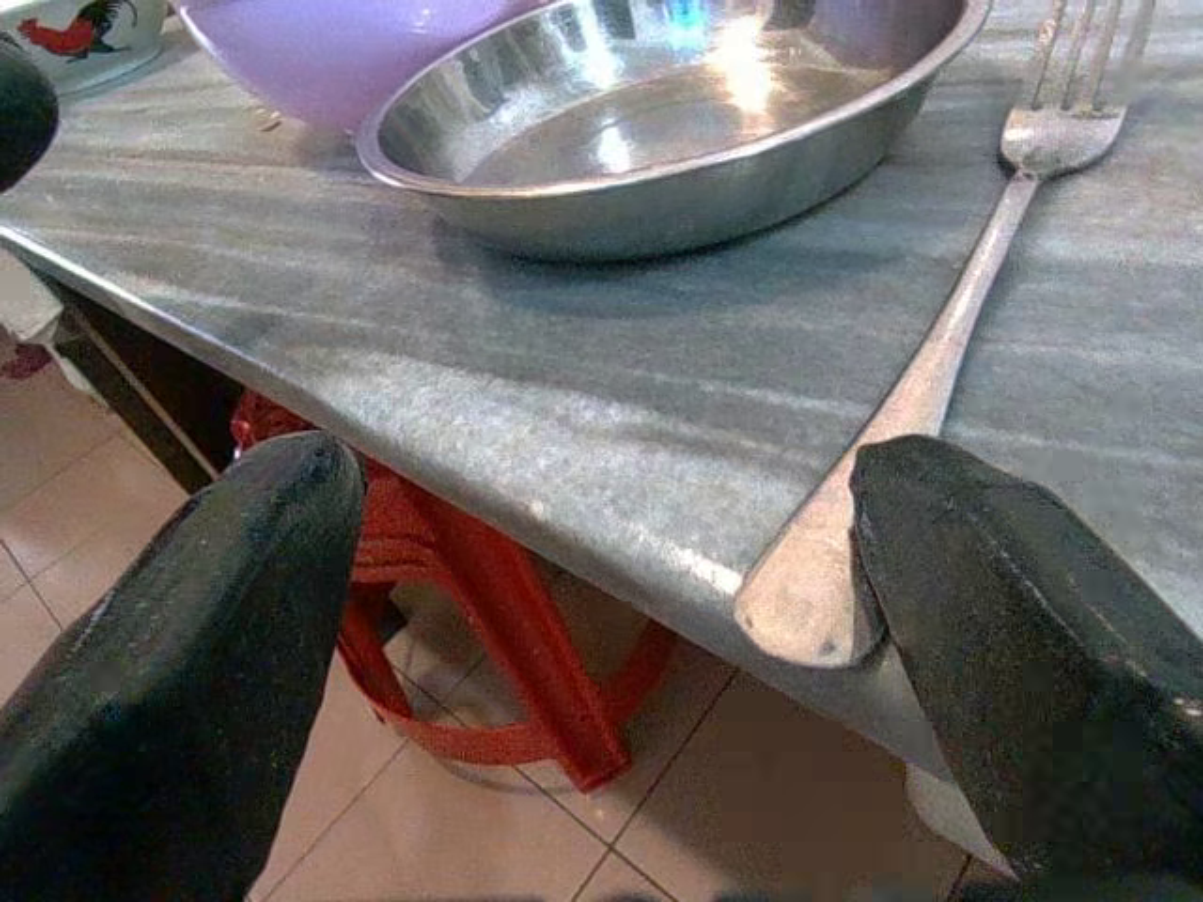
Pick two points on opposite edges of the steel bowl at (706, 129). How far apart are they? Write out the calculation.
Physical size ≈ 13.5 cm
Opposite edges: (361, 129), (903, 129)
Size in pixels = 903 − 361 = 542 px
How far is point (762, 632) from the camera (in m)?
0.097
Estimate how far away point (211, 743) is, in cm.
6.1
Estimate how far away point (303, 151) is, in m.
0.314
